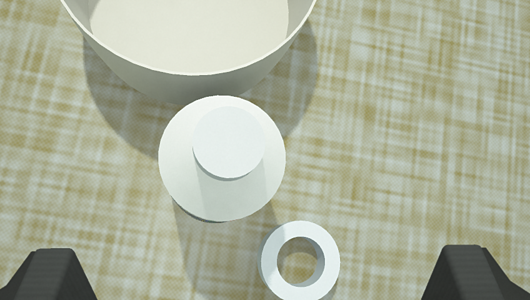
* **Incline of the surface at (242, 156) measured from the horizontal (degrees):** 0
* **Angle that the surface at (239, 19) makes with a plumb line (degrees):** 90
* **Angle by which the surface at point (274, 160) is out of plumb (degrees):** 36
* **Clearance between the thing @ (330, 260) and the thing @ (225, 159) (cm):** 2.1
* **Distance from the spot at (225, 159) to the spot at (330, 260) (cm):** 14.2
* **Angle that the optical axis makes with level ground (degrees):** 77
